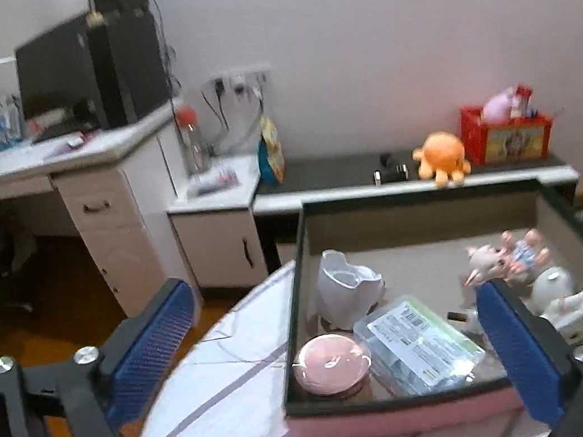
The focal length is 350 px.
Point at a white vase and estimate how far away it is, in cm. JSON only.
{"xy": [346, 289], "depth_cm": 25.7}
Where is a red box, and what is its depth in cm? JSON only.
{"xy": [506, 138], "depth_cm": 113.9}
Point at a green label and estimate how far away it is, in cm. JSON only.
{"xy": [420, 343], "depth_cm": 21.9}
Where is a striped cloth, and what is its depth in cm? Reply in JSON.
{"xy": [229, 401], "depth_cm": 21.7}
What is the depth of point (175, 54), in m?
1.20
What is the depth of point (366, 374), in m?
0.19
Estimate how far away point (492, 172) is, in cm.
112.3
